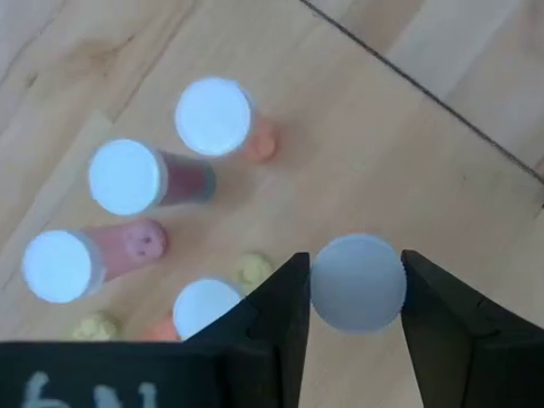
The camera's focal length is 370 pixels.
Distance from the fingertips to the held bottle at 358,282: 0.6 inches.
